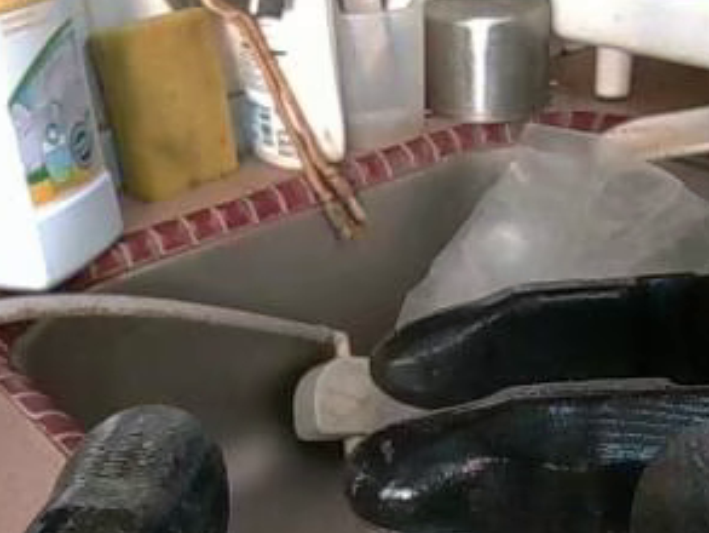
Operator: How wide is the yellow sponge at 158,66 where the fingers would close on it? Write numbers in words.
Robot: Seven centimetres
